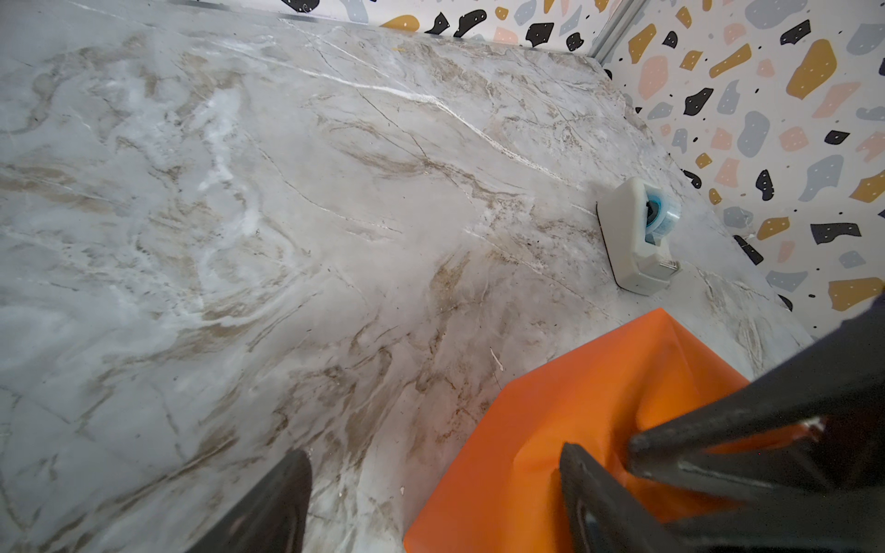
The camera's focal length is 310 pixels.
How far do I shift left or right to line up with the white tape dispenser?
213 millimetres right
Work out how far the white tape dispenser is from the camera's viewpoint.
Approximately 329 millimetres
Relative to the claw's center line in the wrist camera, how far up or down is the white tape dispenser?
5 millimetres up
